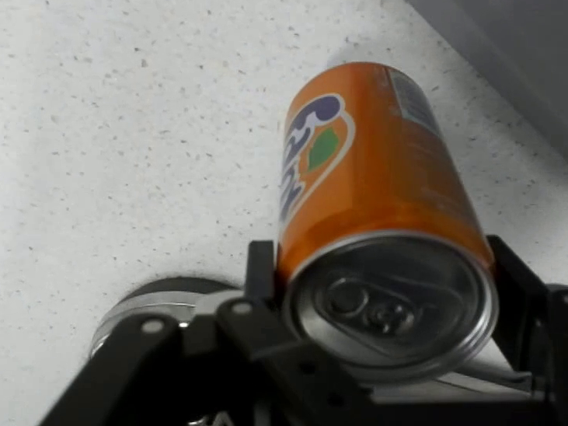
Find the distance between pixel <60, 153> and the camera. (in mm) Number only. 296
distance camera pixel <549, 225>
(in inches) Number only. 12.1
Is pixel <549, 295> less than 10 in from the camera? yes
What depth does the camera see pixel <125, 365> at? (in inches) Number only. 4.0
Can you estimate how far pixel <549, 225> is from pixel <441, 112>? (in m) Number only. 0.096
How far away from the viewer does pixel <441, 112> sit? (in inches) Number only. 10.5
